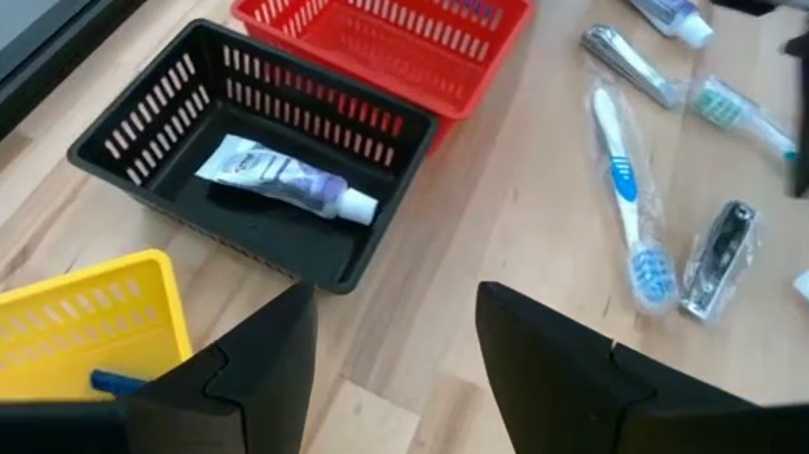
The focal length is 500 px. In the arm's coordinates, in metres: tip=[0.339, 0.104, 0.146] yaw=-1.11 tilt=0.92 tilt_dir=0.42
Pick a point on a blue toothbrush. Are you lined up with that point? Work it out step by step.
Blue toothbrush: at (650, 264)
Going straight down, the gripper lands at: (361, 432)
Error right in the picture ≈ 0.159 m
Error up in the picture ≈ 0.084 m
Picture right, in the arm's axes = (cos(yaw), sin(yaw)) = (cos(-1.11), sin(-1.11)) = (0.445, -0.896)
Picture up, in the arm's axes = (-sin(yaw), cos(yaw)) = (0.896, 0.445)
Move = error right × picture right + error up × picture up = 0.159 × (0.445, -0.896) + 0.084 × (0.896, 0.445) = (0.146, -0.105) m
New position = tip + move = (0.339, 0.104) + (0.146, -0.105) = (0.485, -0.001) m
Distance to move = √(0.146² + (-0.105)²) = 0.180 m
Lined up (within 0.02 m)? 0.180 ≥ 0.02, so no
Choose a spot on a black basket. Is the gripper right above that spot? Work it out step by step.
Black basket: at (221, 85)
Going straight down, the gripper lands at: (361, 432)
Error right in the picture ≈ -0.088 m
Error up in the picture ≈ 0.194 m
Picture right, in the arm's axes = (cos(yaw), sin(yaw)) = (cos(-1.11), sin(-1.11)) = (0.445, -0.896)
Picture up, in the arm's axes = (-sin(yaw), cos(yaw)) = (0.896, 0.445)
Move = error right × picture right + error up × picture up = -0.088 × (0.445, -0.896) + 0.194 × (0.896, 0.445) = (0.135, 0.165) m
New position = tip + move = (0.339, 0.104) + (0.135, 0.165) = (0.474, 0.269) m
Distance to move = √(0.135² + 0.165²) = 0.213 m
Lined up (within 0.02 m)? 0.213 ≥ 0.02, so no
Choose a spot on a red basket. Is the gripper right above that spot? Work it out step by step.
Red basket: at (358, 5)
Going straight down, the gripper lands at: (361, 432)
Error right in the picture ≈ -0.003 m
Error up in the picture ≈ 0.277 m
Picture right, in the arm's axes = (cos(yaw), sin(yaw)) = (cos(-1.11), sin(-1.11)) = (0.445, -0.896)
Picture up, in the arm's axes = (-sin(yaw), cos(yaw)) = (0.896, 0.445)
Move = error right × picture right + error up × picture up = -0.003 × (0.445, -0.896) + 0.277 × (0.896, 0.445) = (0.247, 0.126) m
New position = tip + move = (0.339, 0.104) + (0.247, 0.126) = (0.586, 0.230) m
Distance to move = √(0.247² + 0.126²) = 0.277 m
Lined up (within 0.02 m)? 0.277 ≥ 0.02, so no
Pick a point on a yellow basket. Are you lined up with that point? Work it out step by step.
Yellow basket: at (16, 346)
Going straight down, the gripper lands at: (361, 432)
Error right in the picture ≈ -0.154 m
Error up in the picture ≈ 0.027 m
Picture right, in the arm's axes = (cos(yaw), sin(yaw)) = (cos(-1.11), sin(-1.11)) = (0.445, -0.896)
Picture up, in the arm's axes = (-sin(yaw), cos(yaw)) = (0.896, 0.445)
Move = error right × picture right + error up × picture up = -0.154 × (0.445, -0.896) + 0.027 × (0.896, 0.445) = (-0.044, 0.150) m
New position = tip + move = (0.339, 0.104) + (-0.044, 0.150) = (0.295, 0.254) m
Distance to move = √((-0.044)² + 0.150²) = 0.156 m
Lined up (within 0.02 m)? 0.156 ≥ 0.02, so no
